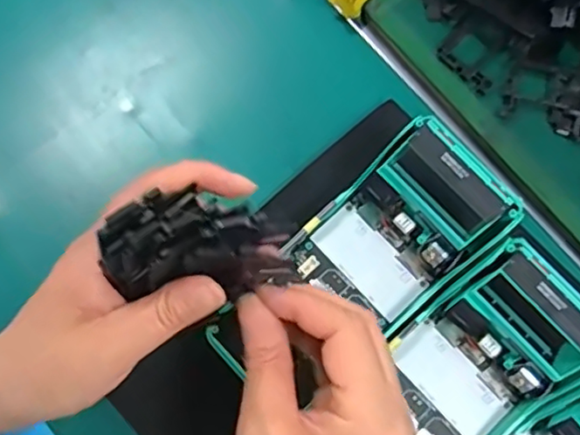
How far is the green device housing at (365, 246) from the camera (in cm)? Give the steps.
Opposite edges: (240, 378), (471, 153)
Physical size: about 17.4 cm
Size in pixels = sqrt((471 - 240)^2 + (378 - 153)^2) = 322 px
Focal length: about 620 px
Depth = focal length * physical size / size in pixels = 620 * 17.4 / 322 = 33.5 cm
